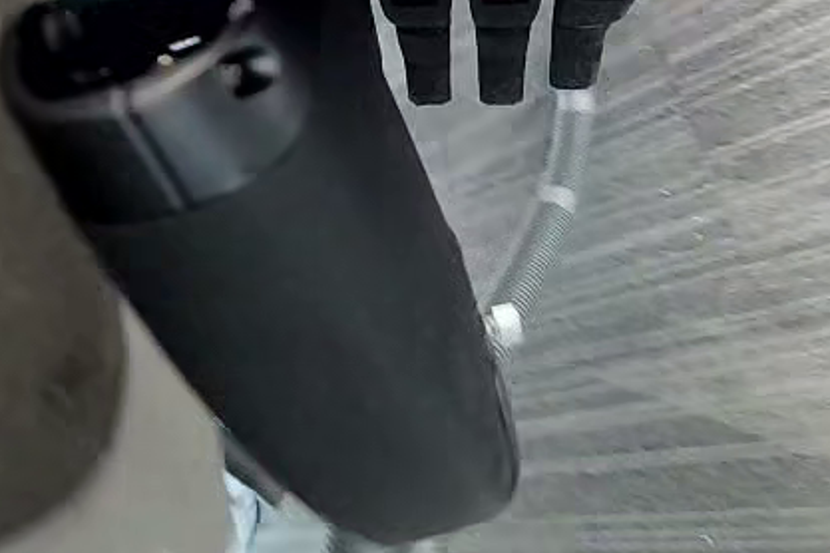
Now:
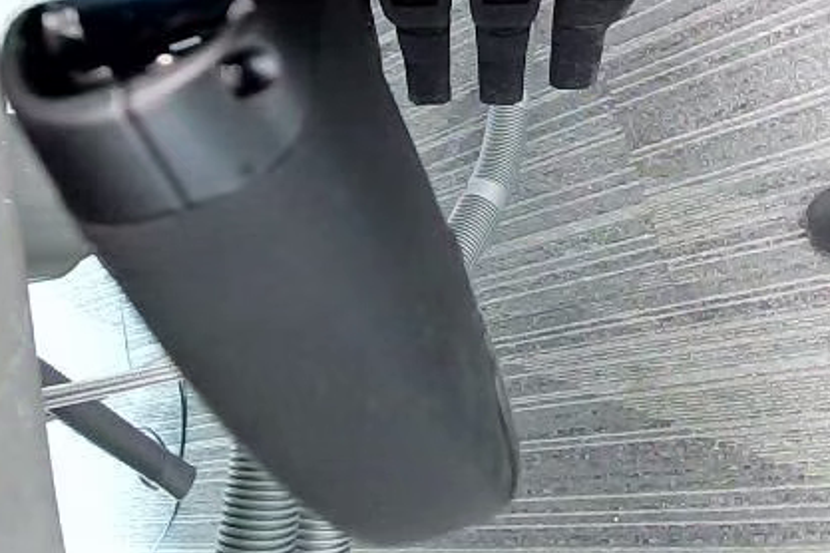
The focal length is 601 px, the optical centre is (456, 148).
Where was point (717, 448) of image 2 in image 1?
[814, 463]
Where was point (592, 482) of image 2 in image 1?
[679, 500]
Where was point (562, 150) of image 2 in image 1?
[632, 154]
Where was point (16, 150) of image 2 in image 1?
hidden
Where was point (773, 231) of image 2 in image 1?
out of view
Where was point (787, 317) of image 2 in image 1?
out of view
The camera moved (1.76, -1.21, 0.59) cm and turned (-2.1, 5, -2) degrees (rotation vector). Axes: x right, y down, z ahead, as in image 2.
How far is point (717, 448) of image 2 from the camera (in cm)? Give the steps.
In image 1: (814, 463)
Lens distortion: small
Corrected for the turn = (814, 463) rotated by (2.1, -5, 2) degrees = (731, 433)
Shift in y = 433 - 448 = -15 px
Pixels from centre = 433 - 148 = 285 px
Depth = (focal length * move down - pixels from centre * move ahead) / shift = (601 * (-1.21) - 285 * 0.59) / (-15) = (-727.21 - 168.15) / (-15) = -895.36 / (-15) = 59.7 cm
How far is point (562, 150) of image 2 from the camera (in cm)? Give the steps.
In image 1: (632, 154)
Lens distortion: small
Corrected for the turn = (632, 154) rotated by (2.1, -5, 2) degrees = (576, 137)
Shift in x = 576 - 562 = 14 px
Pixels from centre = 576 - 456 = 120 px
Depth = (focal length * move right - pixels from centre * move ahead) / shift = (601 * 1.76 - 120 * 0.59) / 14 = (1057.76 - 70.8) / 14 = 986.96 / 14 = 70.5 cm
